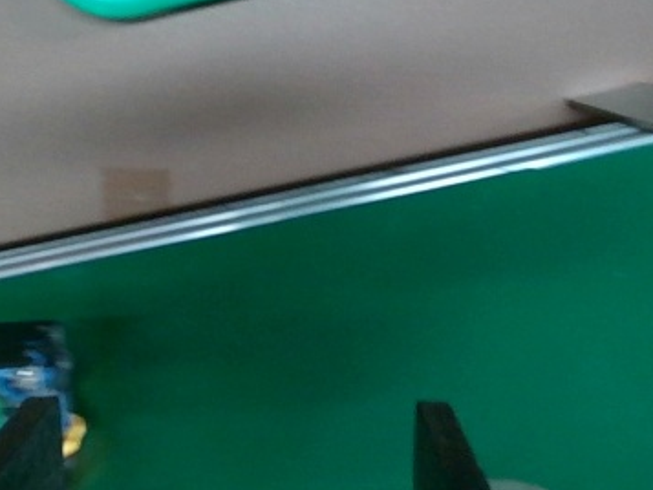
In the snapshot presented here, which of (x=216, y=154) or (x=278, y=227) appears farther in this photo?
(x=216, y=154)

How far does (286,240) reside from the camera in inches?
9.26

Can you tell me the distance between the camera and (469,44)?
11.32 inches

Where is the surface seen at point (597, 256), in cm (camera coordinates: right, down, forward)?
(9.2, 0.4, 24.6)

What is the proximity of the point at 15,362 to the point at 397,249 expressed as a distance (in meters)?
0.127

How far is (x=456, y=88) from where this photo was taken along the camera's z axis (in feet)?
0.963

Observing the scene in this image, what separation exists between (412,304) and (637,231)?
8.0 centimetres

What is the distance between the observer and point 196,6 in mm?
273

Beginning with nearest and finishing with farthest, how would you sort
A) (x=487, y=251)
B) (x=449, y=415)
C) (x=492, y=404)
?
(x=449, y=415), (x=487, y=251), (x=492, y=404)

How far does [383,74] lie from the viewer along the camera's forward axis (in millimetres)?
289

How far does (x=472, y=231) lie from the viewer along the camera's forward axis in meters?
0.239

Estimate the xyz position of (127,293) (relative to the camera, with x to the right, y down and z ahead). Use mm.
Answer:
(-67, 16, 238)

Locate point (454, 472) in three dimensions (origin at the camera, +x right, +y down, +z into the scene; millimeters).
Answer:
(22, 39, 128)

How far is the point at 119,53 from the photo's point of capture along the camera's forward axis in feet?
0.907

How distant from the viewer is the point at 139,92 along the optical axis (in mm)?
283

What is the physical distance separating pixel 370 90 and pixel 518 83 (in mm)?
62

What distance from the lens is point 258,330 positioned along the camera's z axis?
0.807 ft

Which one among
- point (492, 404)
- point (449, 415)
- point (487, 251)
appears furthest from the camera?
point (492, 404)

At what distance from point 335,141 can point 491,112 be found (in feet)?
0.219

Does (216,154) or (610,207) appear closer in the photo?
(610,207)

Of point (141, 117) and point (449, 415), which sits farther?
point (141, 117)

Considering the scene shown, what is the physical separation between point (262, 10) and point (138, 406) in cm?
15.8

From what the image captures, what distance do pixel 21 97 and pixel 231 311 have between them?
129 mm
